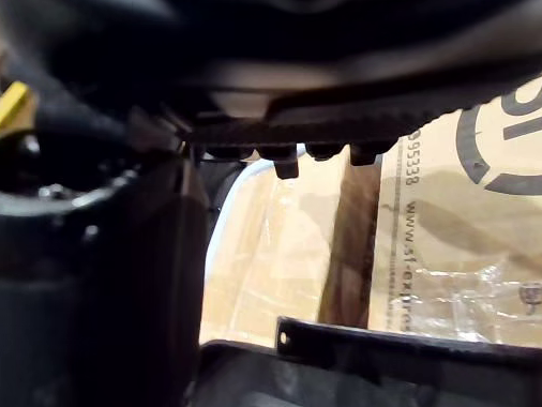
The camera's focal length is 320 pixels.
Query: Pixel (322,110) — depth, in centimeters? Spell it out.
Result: Six centimetres.
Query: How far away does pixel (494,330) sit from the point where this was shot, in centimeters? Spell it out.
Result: Twelve centimetres.
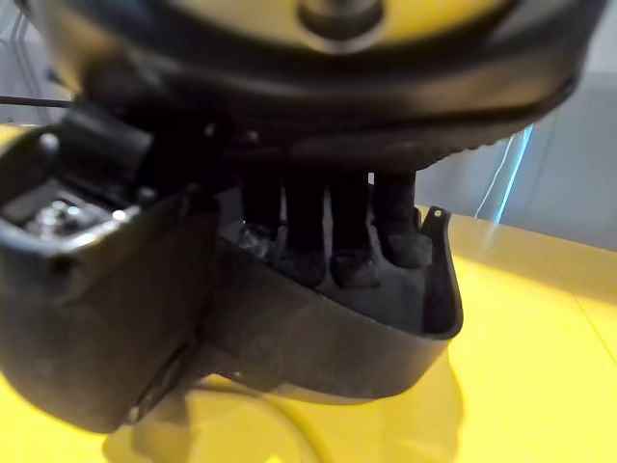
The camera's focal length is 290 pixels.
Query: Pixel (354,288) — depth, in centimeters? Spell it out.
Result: Ten centimetres.
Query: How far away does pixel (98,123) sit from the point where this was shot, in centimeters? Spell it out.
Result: Five centimetres.
